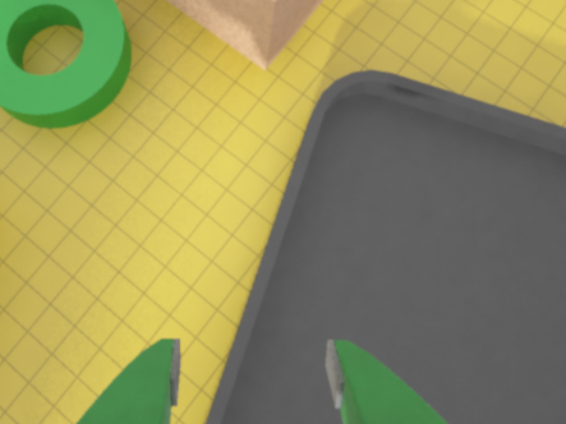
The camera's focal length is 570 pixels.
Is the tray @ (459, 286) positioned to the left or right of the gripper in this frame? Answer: right
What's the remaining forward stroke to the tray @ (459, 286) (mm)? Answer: 53 millimeters
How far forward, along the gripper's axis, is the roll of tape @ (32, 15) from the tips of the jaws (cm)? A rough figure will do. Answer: 12 centimeters
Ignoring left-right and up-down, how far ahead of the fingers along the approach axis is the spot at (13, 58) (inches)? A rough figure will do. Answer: 4 inches
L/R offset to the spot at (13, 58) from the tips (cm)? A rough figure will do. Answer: left: 10 centimeters
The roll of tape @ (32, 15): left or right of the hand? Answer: left
